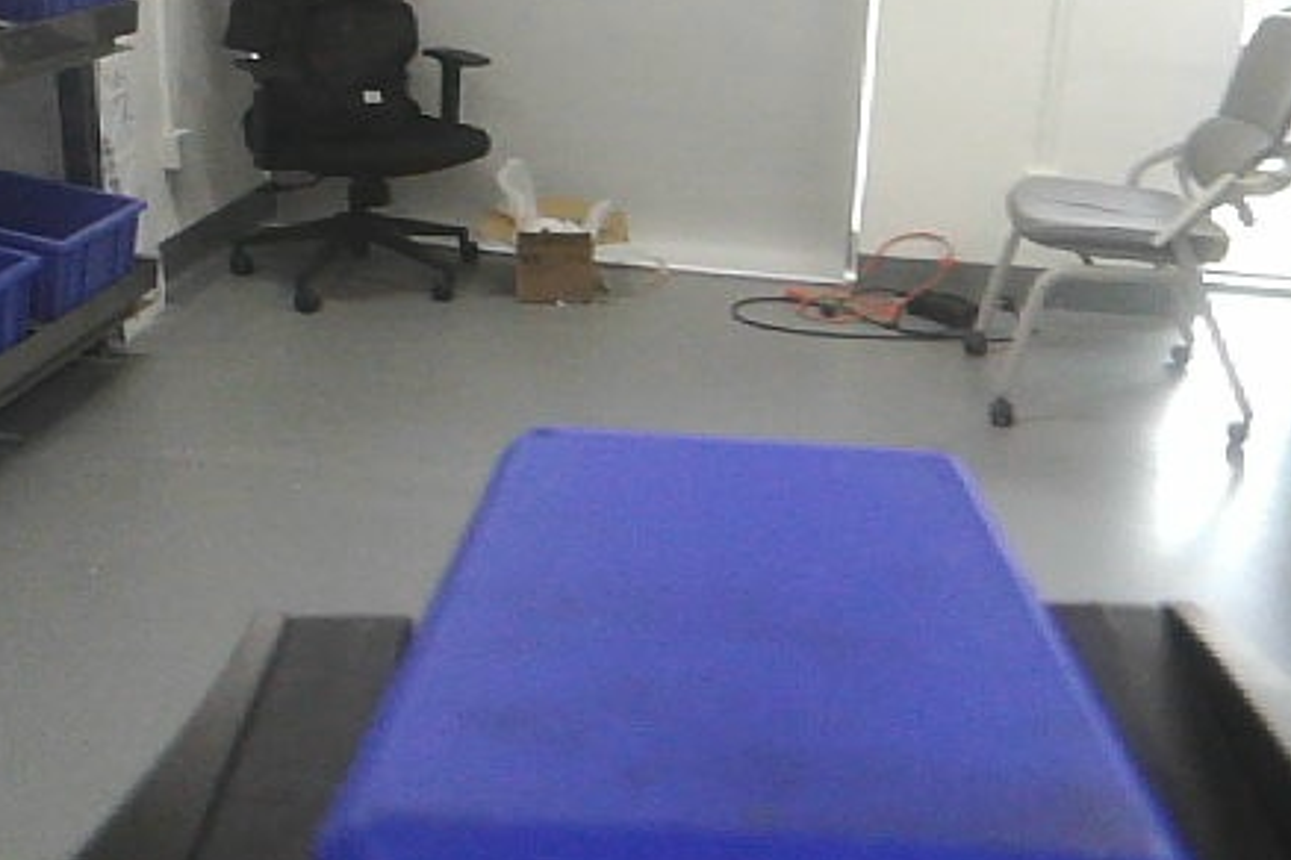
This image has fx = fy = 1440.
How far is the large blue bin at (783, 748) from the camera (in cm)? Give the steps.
Real size ≈ 3.9 cm
Edge pixels: (364, 748), (1121, 748)
Apparent size = 1121 − 364 = 757 px
Distance from the camera = focal length × real size / apparent size = 1440 × 3.9 / 757 = 7.4 cm
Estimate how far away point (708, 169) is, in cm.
381.9
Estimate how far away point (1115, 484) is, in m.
2.701
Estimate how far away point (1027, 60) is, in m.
3.550
